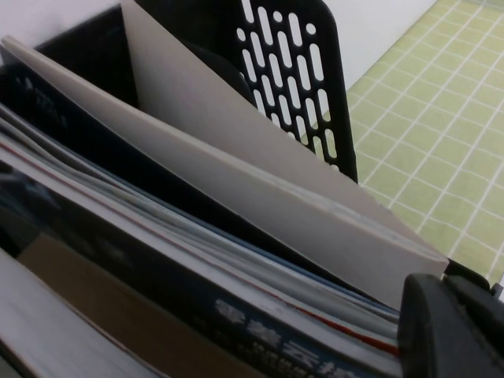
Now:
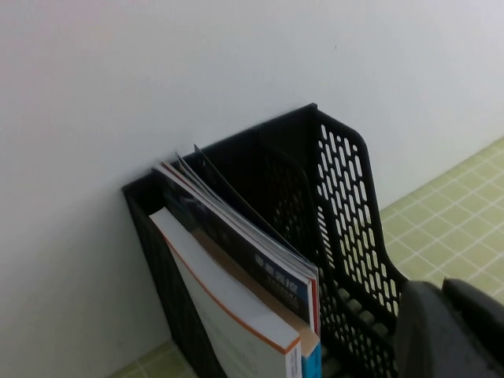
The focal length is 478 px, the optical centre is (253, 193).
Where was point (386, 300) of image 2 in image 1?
hidden
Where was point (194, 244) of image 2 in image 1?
[37, 294]
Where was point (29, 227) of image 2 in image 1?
out of view
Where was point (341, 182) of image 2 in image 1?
[282, 97]
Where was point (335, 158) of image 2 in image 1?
[271, 56]
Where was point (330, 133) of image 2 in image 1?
[260, 9]
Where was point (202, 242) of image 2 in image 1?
[61, 268]
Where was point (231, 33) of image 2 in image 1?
out of view
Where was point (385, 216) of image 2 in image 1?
hidden
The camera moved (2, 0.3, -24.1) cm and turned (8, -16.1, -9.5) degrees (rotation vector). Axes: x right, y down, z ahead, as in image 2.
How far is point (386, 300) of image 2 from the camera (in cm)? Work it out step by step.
Match in image 1: hidden, so can't triangulate
Estimated depth ≈ 61.7 cm
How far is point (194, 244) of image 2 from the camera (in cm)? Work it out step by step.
Match in image 1: (37, 294)
Lens distortion: small
With the camera's turn undone = (37, 294) rotated by (-8, 16.1, 9.5) degrees = (161, 329)
Parallax in y = 329 − 244 = 85 px
Pixels from centre = 329 − 193 = 136 px
Depth = (focal length × move down − pixels from centre × move ahead) ÷ parallax = (478 × 0.3 − 136 × (-24.1)) ÷ 85 = (143.4 − (-3277.6)) ÷ 85 = 3421 ÷ 85 = 40.2 cm
